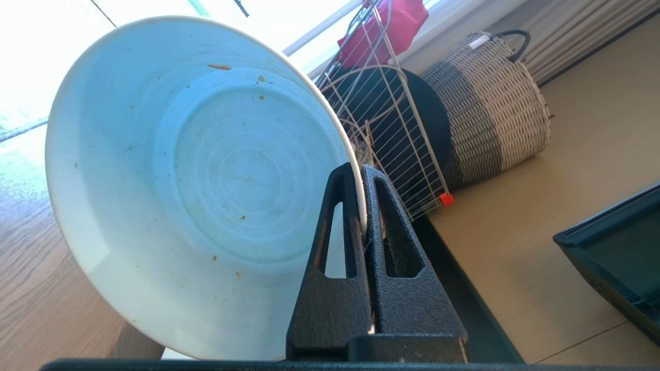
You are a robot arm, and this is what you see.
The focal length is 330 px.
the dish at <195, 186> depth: 172 mm
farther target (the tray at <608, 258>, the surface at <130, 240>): The tray at <608, 258>
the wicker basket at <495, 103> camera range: 854 mm
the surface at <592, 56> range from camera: 1076 mm
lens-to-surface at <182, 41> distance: 113 mm
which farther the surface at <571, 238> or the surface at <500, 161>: The surface at <500, 161>
